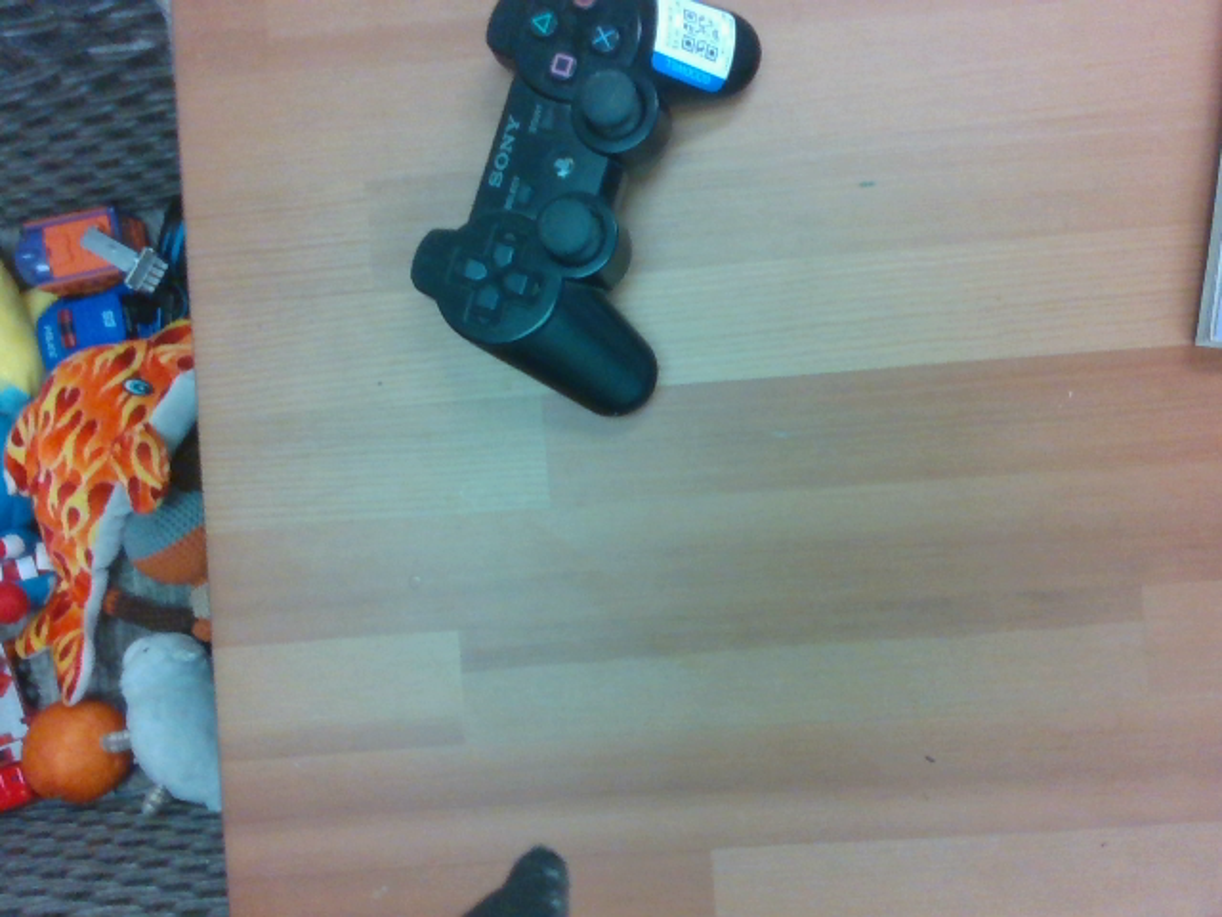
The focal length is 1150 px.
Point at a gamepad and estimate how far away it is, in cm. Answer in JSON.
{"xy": [520, 281], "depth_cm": 32.9}
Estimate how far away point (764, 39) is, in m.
0.370
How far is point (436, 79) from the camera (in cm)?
37.6
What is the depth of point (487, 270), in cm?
33.1
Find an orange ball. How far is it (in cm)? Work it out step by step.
Location: (65, 763)
Opposite edges: (69, 708), (81, 802)
Span in pixels = sqrt((81 - 69)^2 + (802 - 708)^2) = 95 px
Physical span ≈ 5.9 cm
Depth = focal length * physical span / span in pixels = 1150 * 5.9 / 95 = 71.4 cm
